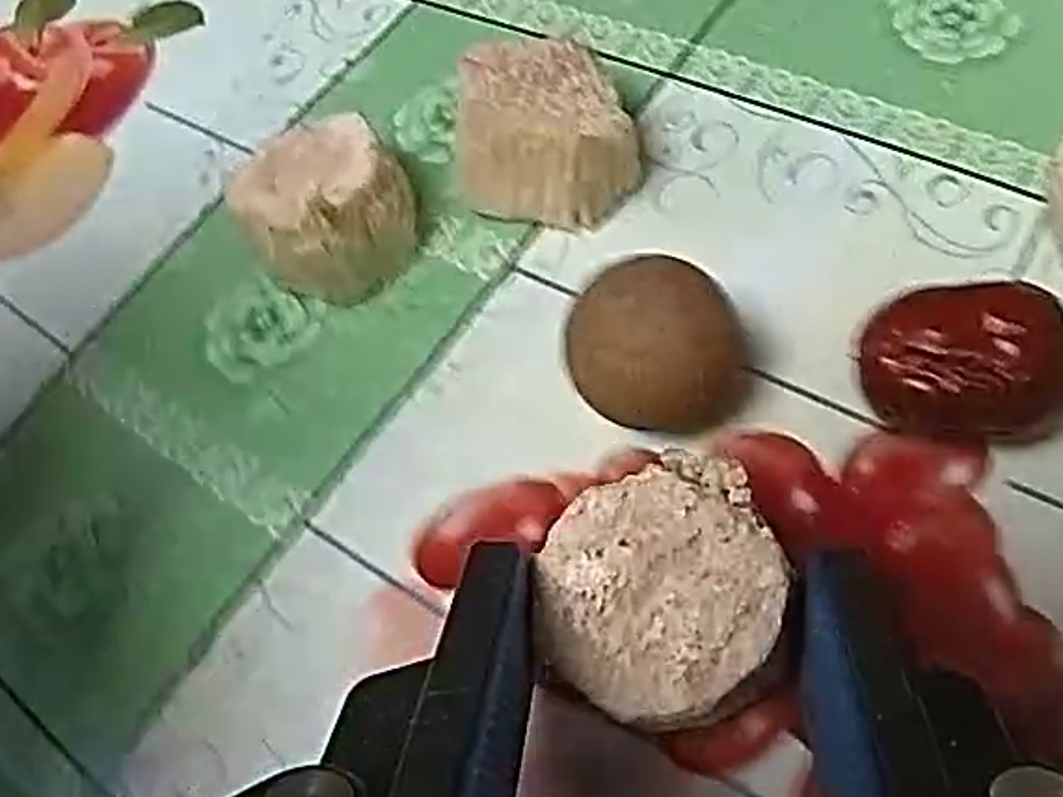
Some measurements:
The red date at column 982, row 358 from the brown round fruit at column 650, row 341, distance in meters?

Roughly 0.039 m in a straight line.

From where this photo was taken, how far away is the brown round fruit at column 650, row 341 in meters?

The brown round fruit at column 650, row 341 sits about 0.135 m away.

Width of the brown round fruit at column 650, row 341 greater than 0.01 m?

Yes.

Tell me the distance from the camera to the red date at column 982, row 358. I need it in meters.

Estimated at 0.129 m.

